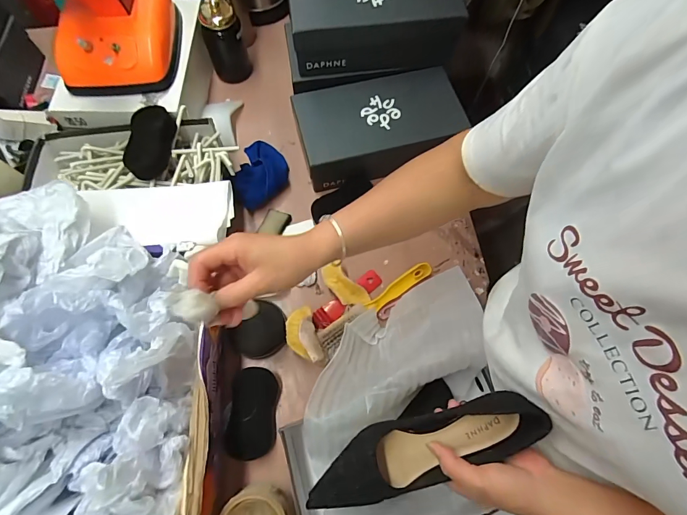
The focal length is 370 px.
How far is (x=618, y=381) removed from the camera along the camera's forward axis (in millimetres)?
250

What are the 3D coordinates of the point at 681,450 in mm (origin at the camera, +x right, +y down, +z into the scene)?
(195, 111, 213)

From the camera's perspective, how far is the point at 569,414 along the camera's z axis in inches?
11.52

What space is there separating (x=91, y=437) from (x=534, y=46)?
1253 millimetres

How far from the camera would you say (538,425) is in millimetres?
353

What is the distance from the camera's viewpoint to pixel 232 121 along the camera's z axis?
74.6cm

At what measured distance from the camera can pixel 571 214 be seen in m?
0.278

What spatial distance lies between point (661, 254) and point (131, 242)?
524mm

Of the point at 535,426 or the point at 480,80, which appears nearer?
the point at 535,426

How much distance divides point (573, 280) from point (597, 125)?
0.108 meters

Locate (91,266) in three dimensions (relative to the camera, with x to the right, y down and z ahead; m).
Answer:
(-0.293, 0.010, 0.430)

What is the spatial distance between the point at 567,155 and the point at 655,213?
0.254 feet

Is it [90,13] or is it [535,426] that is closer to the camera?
[535,426]

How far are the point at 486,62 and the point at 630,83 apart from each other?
929 millimetres

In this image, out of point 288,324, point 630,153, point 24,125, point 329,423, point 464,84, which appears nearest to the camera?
point 630,153

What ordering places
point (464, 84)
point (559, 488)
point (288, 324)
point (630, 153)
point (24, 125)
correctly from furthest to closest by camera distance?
point (464, 84)
point (24, 125)
point (288, 324)
point (559, 488)
point (630, 153)

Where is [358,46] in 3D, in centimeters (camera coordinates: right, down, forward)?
(2.6, -37.4, 65.5)

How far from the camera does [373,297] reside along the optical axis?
0.646m

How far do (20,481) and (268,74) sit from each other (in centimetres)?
80.3

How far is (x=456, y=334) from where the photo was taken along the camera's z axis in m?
0.530

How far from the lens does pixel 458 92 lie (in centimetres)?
104.3

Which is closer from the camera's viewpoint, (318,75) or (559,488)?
(559,488)

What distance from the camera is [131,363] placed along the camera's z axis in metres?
0.402
